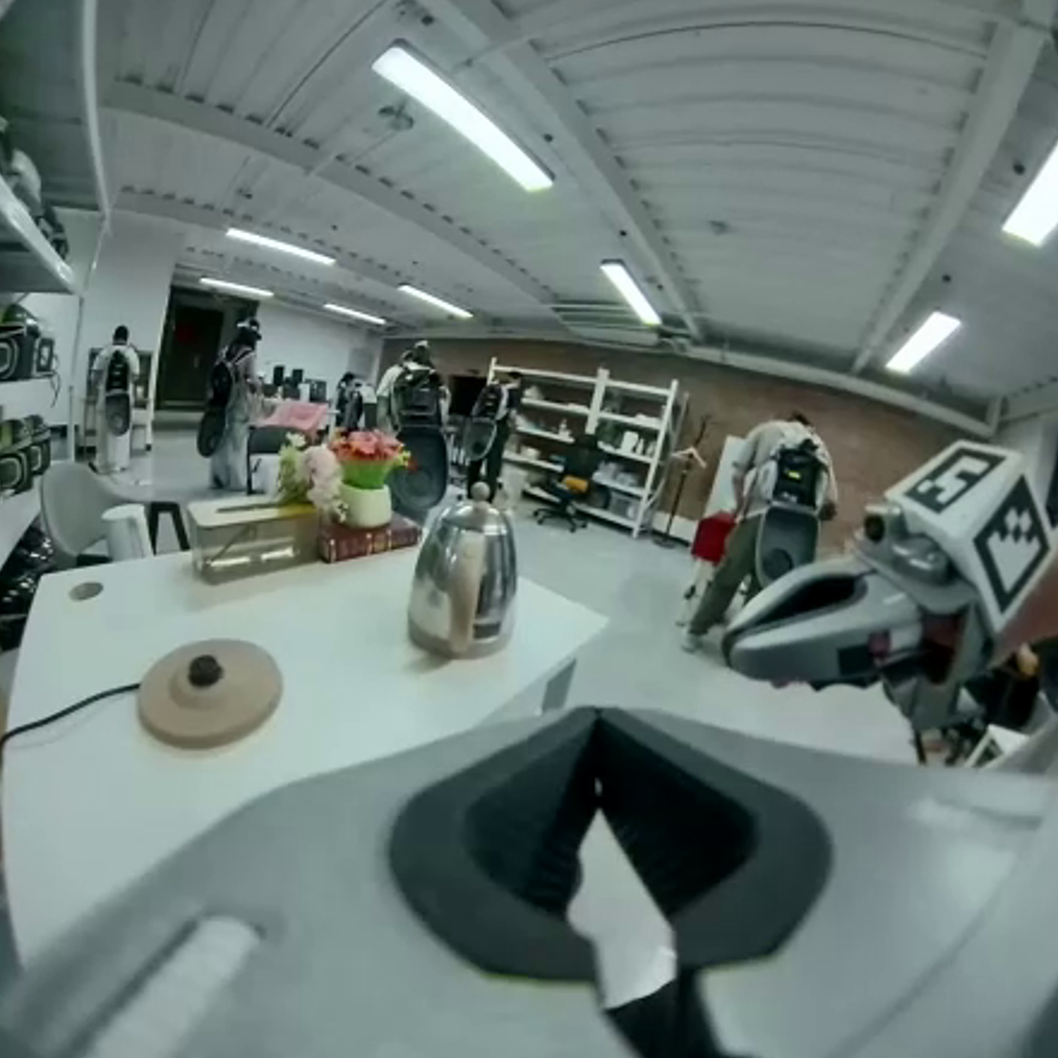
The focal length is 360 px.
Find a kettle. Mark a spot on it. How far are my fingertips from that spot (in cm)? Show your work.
Where the fingertips would meet: at (608, 701), depth ≈ 11.0 cm
Kettle: at (464, 579), depth ≈ 41.7 cm
Forward = object depth − fingertip depth = 41.7 − 11.0 = 30.7 cm
Right of the fingertips ≈ -15.0 cm
Down from the fingertips ≈ -0.1 cm
Distance = √(forward² + right² + down²) = √(30.7² + (-15.0)² + (-0.1)²) = 34.2 cm
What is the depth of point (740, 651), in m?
0.186
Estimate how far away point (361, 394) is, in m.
4.898
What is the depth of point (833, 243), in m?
1.841
